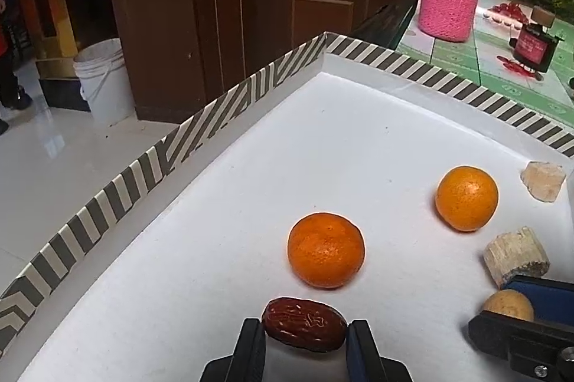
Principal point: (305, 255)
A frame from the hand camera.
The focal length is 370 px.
- position of the dark red wrinkled date wrt camera, x right, y down, z forward, units millimetres?
= (1, 25, 115)
